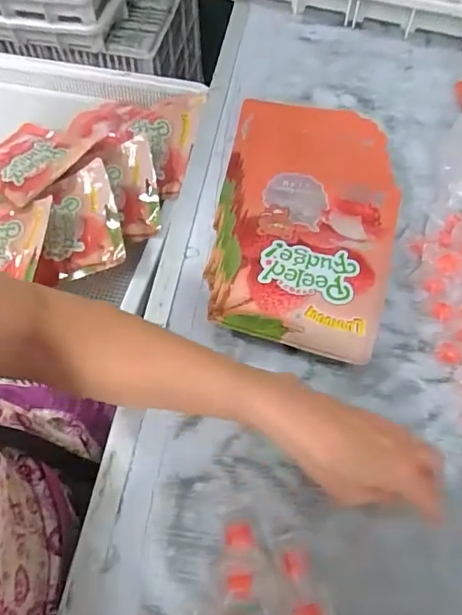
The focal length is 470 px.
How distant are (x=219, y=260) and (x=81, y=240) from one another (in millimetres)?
200

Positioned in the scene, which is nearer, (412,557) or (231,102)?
(412,557)

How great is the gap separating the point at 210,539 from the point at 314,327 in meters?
0.21

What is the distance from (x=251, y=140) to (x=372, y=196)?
17.8 centimetres

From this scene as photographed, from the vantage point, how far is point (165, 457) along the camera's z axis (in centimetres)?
41.5

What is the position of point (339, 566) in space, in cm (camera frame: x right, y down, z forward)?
(8.8, 21.0, 37.4)

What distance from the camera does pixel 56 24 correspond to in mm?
1046

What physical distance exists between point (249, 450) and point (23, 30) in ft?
3.65

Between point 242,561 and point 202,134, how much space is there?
53.7cm

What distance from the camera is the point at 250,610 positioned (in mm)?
347

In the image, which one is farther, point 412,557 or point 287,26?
point 287,26

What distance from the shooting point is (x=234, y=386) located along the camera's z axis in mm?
318

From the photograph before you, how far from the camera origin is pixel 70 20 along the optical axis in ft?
3.40

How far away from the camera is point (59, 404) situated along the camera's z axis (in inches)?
19.46

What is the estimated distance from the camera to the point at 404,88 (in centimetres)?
68.3

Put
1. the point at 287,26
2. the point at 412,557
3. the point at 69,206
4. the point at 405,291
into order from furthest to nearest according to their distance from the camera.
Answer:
the point at 287,26 → the point at 69,206 → the point at 405,291 → the point at 412,557

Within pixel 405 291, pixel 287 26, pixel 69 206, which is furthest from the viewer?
pixel 287 26

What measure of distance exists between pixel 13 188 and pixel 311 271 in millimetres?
424

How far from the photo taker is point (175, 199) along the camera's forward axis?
0.64m

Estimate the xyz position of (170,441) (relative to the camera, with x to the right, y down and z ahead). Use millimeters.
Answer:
(-54, 121, 422)

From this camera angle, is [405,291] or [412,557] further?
[405,291]

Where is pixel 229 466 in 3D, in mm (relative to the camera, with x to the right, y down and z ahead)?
(-2, 140, 411)

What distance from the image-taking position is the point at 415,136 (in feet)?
2.04
